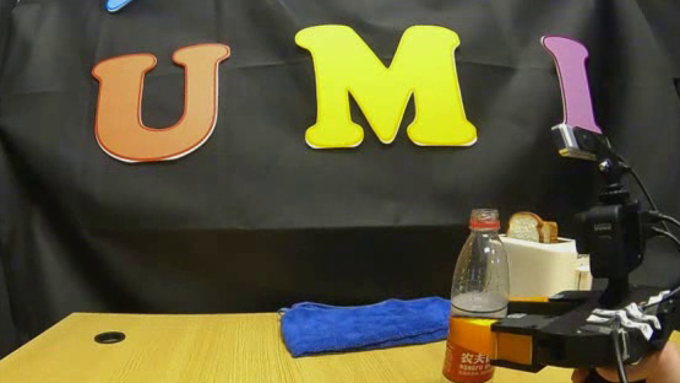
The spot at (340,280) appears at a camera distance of 68.6 cm.
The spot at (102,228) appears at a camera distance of 63.7 cm.
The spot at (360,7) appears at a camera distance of 74.3 cm.
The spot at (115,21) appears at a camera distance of 71.9 cm.
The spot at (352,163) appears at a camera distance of 70.7 cm.
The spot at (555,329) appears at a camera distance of 24.1 cm.
